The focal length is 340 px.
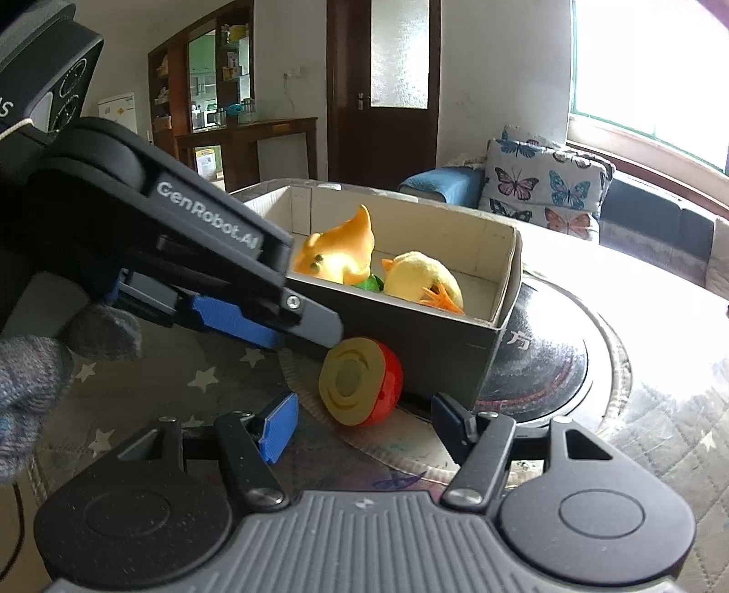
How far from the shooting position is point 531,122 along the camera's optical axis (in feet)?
4.845

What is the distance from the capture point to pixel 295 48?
1.984 metres

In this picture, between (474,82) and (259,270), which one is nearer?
(259,270)

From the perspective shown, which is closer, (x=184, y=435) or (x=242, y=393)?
(x=184, y=435)

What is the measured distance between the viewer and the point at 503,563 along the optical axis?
3.8 cm

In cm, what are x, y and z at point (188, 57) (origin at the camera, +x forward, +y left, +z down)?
(286.1, 218.3, -324.4)

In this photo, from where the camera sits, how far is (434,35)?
1479mm

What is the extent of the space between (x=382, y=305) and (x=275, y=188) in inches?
22.81

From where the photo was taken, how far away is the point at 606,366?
0.243 meters

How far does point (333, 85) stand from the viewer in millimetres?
2024

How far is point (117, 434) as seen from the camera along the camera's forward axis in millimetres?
179

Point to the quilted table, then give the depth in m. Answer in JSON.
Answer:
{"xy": [151, 392], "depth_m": 0.213}

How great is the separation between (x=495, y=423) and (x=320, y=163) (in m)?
2.653

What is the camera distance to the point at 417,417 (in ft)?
0.689

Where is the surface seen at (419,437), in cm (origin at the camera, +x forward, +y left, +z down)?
(19.7, -3.5, 7.3)

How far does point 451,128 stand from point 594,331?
1879mm

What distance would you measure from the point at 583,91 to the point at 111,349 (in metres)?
2.802

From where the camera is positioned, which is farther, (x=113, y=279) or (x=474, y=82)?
(x=474, y=82)

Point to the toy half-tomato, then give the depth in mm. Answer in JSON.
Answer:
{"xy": [360, 381], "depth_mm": 192}
